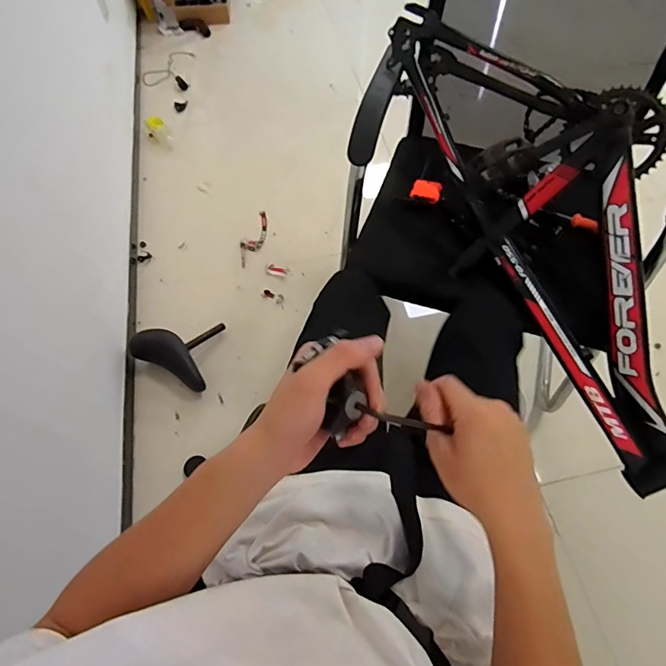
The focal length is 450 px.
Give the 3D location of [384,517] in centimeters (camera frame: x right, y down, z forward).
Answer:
(5.0, 18.0, 44.1)

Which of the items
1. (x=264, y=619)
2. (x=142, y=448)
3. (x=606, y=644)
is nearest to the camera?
(x=264, y=619)

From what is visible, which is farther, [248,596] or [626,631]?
[626,631]

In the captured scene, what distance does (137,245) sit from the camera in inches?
56.36

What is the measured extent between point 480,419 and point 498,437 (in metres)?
0.02

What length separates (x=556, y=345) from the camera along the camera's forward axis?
73.1 cm

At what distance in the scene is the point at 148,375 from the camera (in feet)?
4.06

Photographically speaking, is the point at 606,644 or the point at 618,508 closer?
the point at 606,644

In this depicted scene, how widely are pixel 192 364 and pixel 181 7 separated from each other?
195.9 centimetres

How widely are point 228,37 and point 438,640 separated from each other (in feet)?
8.37

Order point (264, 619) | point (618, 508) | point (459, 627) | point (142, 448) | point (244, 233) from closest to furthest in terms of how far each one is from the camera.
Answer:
point (264, 619), point (459, 627), point (618, 508), point (142, 448), point (244, 233)

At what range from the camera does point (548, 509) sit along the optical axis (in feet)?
3.39

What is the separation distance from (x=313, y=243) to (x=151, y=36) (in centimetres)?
149.1

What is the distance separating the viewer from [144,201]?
5.041ft

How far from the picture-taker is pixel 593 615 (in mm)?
919

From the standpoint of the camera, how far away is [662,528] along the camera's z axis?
949 mm

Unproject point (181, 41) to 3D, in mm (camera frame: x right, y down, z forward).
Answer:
(-699, -1343, 2097)

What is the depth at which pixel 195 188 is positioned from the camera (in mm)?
1543

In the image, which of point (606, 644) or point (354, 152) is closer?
point (354, 152)

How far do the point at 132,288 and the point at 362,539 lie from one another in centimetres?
111.4

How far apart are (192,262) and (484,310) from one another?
100.9 cm

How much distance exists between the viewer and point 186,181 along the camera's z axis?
5.161 feet

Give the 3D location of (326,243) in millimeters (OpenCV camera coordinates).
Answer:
(-21, -276, 1407)
